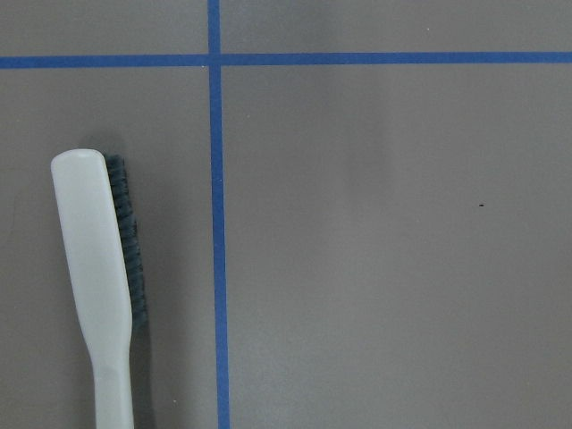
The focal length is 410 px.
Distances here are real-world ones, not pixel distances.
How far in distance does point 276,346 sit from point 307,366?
0.033 meters

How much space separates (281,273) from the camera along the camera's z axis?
1.166 feet

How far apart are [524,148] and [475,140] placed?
0.045 meters

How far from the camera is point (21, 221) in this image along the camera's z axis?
1.132 ft

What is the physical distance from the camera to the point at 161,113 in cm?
35.1

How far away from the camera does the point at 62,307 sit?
0.346 meters

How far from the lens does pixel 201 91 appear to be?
35.2cm

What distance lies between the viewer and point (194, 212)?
352 millimetres

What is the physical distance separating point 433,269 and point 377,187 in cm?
8.8

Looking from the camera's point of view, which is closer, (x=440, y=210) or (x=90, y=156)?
(x=90, y=156)

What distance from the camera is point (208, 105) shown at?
1.157 ft

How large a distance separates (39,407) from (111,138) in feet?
0.766

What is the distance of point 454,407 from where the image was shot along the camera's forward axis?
36.3cm

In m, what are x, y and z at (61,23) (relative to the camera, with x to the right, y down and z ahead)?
(-0.190, -0.159, 0.346)

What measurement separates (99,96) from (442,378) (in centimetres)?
38.3

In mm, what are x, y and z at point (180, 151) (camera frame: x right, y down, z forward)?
(-91, -52, 352)

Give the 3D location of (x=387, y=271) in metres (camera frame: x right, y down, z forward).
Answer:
(0.087, 0.051, 0.360)

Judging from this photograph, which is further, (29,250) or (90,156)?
(29,250)

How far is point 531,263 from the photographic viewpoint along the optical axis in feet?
1.204

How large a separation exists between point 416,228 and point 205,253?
0.184 metres
